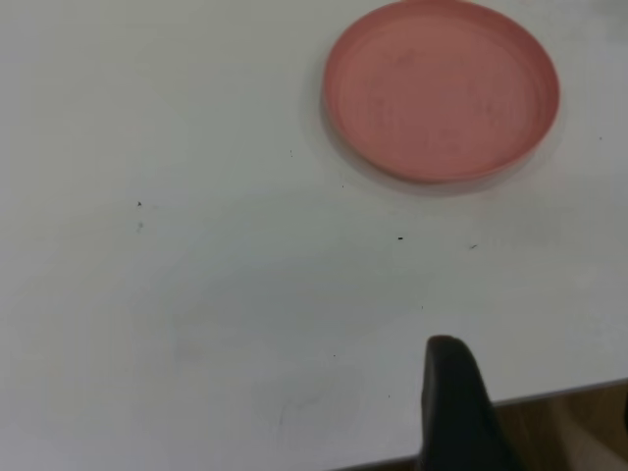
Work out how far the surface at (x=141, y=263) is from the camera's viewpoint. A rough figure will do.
The depth is 47 centimeters.
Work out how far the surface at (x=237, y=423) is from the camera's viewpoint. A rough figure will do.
The depth is 41 centimeters.
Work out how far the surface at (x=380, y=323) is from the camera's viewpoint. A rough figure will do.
The depth is 44 centimeters.
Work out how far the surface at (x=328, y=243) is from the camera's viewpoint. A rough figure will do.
The depth is 47 centimeters.
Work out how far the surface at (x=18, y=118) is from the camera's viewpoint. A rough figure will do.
The depth is 53 centimeters.
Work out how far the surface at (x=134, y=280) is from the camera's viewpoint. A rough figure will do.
The depth is 46 centimeters.
